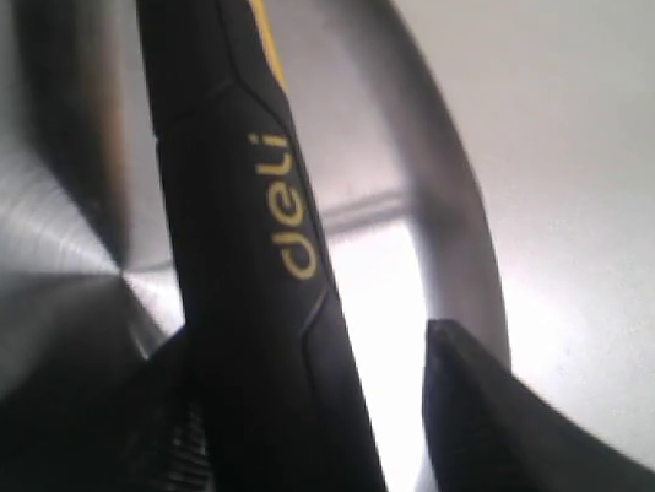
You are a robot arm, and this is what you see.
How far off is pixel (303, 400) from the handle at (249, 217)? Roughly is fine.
I get 3 centimetres.
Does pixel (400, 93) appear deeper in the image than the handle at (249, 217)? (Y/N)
Y
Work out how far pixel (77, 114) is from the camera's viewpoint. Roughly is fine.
Looks like 13 centimetres.
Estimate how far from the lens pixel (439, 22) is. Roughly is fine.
Approximately 25 centimetres.
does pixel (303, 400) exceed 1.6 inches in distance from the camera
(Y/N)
Y
